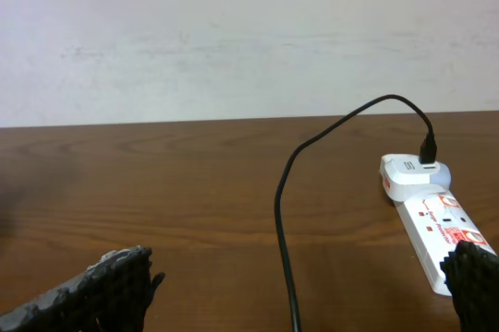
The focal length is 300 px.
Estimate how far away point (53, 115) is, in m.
0.62
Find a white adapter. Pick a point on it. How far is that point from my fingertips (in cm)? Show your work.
Where the fingertips would meet: pixel (292, 274), depth ≈ 9.5 cm
White adapter: pixel (438, 224), depth ≈ 29.7 cm
Forward = object depth − fingertip depth = 29.7 − 9.5 = 20.2 cm
Right of the fingertips ≈ 14.5 cm
Down from the fingertips ≈ 2.5 cm
Distance = √(forward² + right² + down²) = √(20.2² + 14.5² + 2.5²) = 25.0 cm
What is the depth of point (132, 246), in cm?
33.0
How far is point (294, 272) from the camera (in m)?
0.29
